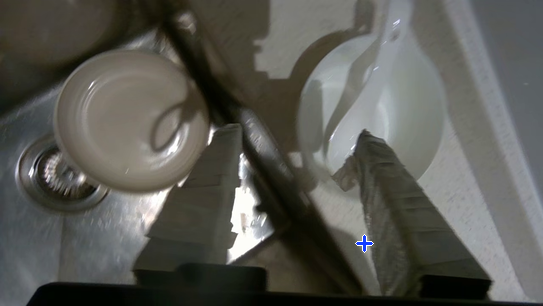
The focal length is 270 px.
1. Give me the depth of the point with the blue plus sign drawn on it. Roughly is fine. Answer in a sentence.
Its depth is about 0.25 metres.
